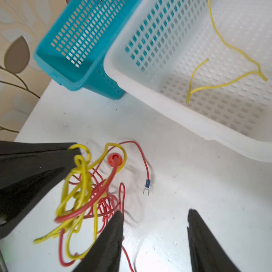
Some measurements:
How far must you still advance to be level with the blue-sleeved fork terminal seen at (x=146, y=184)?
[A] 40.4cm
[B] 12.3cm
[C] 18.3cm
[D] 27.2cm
B

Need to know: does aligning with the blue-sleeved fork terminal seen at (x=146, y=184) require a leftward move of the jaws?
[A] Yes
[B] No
A

